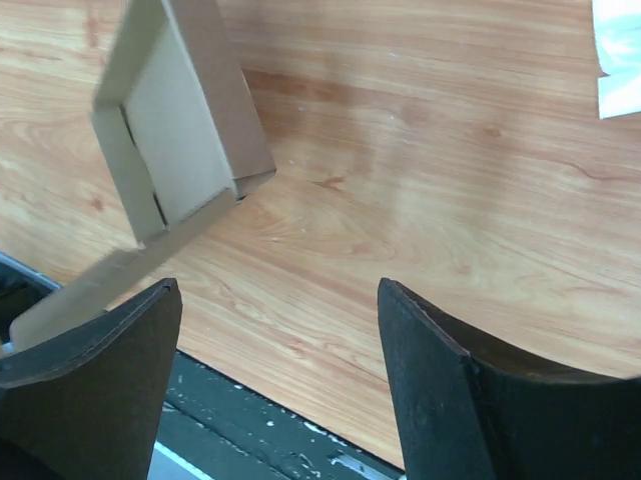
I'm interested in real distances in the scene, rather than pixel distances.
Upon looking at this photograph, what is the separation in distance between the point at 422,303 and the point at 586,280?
7.91 inches

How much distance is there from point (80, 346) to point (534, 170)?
0.26 metres

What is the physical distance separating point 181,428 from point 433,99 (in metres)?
0.39

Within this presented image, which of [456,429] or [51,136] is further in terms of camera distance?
[51,136]

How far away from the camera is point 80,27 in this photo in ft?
1.28

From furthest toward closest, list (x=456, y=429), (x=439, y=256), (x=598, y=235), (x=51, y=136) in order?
(x=51, y=136), (x=439, y=256), (x=598, y=235), (x=456, y=429)

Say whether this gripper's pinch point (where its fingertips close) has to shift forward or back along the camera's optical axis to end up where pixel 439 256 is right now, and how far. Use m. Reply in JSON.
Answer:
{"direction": "forward", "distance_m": 0.153}

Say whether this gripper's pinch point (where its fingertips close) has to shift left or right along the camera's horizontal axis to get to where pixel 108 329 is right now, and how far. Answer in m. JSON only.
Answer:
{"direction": "left", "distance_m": 0.027}

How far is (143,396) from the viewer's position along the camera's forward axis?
104mm

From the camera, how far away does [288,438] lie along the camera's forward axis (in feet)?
1.25

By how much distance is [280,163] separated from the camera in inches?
13.20

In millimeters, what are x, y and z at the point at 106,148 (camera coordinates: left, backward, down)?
(197, -377, -84)

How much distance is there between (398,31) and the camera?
0.928ft

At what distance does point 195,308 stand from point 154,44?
231 millimetres

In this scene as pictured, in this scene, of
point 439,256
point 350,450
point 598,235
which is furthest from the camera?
point 350,450

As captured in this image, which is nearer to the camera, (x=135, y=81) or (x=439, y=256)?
(x=439, y=256)

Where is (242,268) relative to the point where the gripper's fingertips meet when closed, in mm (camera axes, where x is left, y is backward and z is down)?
(47, -221, 8)

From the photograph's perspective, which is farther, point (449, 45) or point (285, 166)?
point (285, 166)

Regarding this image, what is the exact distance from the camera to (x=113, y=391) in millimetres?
85

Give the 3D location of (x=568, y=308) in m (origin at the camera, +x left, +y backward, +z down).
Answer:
(-0.151, -0.277, 0.042)

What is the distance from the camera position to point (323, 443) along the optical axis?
1.208ft

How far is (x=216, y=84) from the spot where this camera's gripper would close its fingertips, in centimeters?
13.2

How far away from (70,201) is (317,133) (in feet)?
0.99

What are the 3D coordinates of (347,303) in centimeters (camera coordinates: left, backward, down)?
(-2.0, -33.6, 4.9)

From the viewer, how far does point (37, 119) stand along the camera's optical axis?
440 millimetres

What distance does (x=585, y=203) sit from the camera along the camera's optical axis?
10.35 inches

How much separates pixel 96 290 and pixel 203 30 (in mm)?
158
